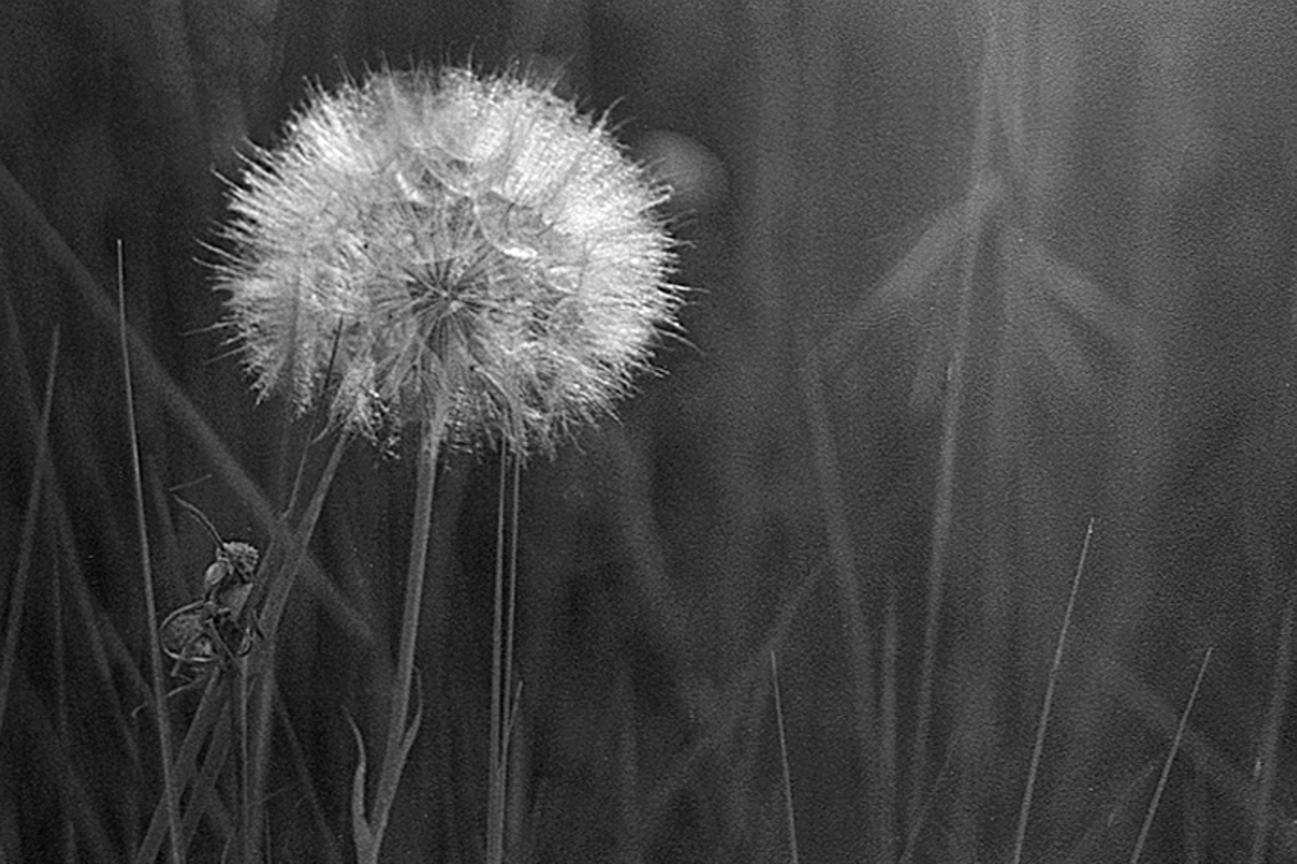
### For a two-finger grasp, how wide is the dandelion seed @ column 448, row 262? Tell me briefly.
I'd say 2 in.

